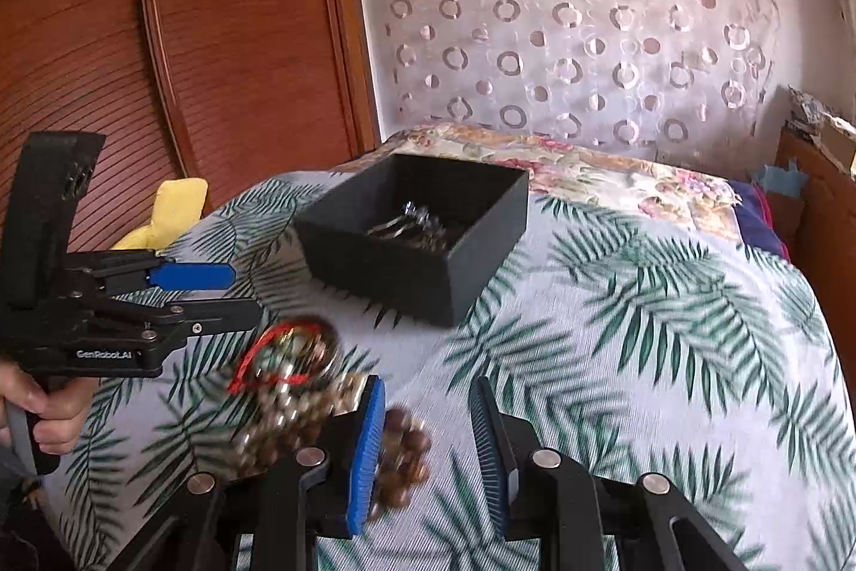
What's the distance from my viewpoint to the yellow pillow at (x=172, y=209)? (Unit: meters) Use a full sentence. The camera is separated from the yellow pillow at (x=172, y=209) by 0.544 m.
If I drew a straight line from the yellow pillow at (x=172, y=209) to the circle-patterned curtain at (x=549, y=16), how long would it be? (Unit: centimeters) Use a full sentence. The yellow pillow at (x=172, y=209) and the circle-patterned curtain at (x=549, y=16) sit about 190.4 cm from each other.
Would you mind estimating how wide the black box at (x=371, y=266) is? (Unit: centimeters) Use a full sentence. The width of the black box at (x=371, y=266) is 15.5 cm.
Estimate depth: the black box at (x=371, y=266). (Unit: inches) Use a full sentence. The black box at (x=371, y=266) appears at a camera distance of 8.7 in.
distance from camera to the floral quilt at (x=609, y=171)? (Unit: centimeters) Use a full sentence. Relative to the camera, the floral quilt at (x=609, y=171) sits at a depth of 107.3 cm.
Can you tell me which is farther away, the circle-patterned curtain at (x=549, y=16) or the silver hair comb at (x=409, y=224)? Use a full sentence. Checking the circle-patterned curtain at (x=549, y=16) against the silver hair comb at (x=409, y=224), the farther from the camera turns out to be the circle-patterned curtain.
